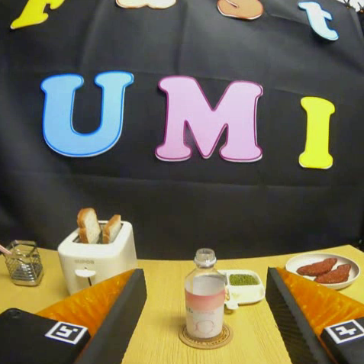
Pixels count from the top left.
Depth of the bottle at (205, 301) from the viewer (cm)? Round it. 31 cm
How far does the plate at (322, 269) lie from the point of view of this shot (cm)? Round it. 54 cm
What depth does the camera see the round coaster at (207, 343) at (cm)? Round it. 33 cm
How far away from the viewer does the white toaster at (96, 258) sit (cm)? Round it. 40 cm
